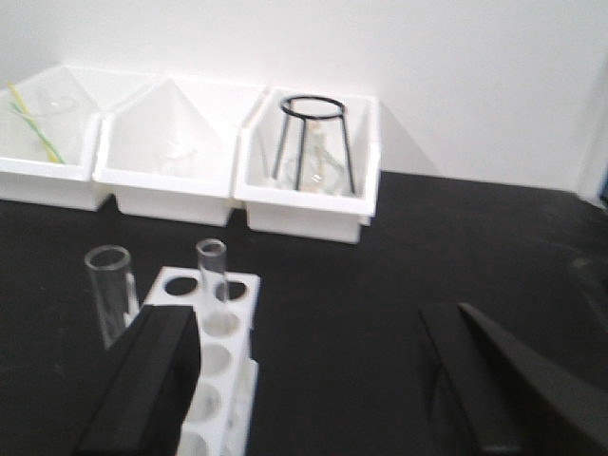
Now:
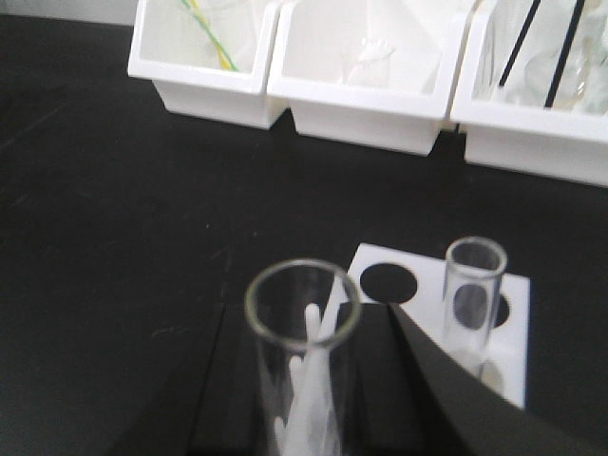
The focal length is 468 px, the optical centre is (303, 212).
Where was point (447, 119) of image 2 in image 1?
[233, 198]
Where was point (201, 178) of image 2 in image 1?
[33, 251]
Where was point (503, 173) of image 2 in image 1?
[274, 234]
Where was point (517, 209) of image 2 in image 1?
[281, 256]
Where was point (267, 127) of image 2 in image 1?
[93, 209]
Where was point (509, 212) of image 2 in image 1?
[276, 258]
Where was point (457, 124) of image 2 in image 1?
[242, 203]
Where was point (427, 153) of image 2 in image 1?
[223, 224]
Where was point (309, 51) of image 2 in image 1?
[128, 150]
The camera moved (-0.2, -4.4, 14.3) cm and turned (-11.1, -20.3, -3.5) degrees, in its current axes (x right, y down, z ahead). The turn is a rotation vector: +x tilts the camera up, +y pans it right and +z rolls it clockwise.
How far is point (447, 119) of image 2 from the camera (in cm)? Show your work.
In image 1: (233, 198)
Lens distortion: small
Without the rotation = (233, 198) rotated by (11.1, 20.3, 3.5) degrees = (405, 105)
Disparity in x = 405 - 447 = -42 px
Pixels from centre = 405 - 303 = 102 px
Depth = (focal length · move right - pixels from centre · move ahead) / disparity = (468 · (-0.2) - 102 · 14.3) / (-42) = (-93.6 - 1458.6) / (-42) = -1552.2 / (-42) = 37.0 cm
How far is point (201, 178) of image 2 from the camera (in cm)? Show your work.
In image 1: (33, 251)
Lens distortion: small
Without the rotation = (33, 251) rotated by (11.1, 20.3, 3.5) degrees = (224, 150)
Disparity in y = 150 - 178 = -28 px
Pixels from centre = 150 - 212 = -62 px
Depth = (focal length · move down - pixels from centre · move ahead) / disparity = (468 · (-4.4) - (-62) · 14.3) / (-28) = (-2059.2 - (-886.6)) / (-28) = -1172.6 / (-28) = 41.9 cm
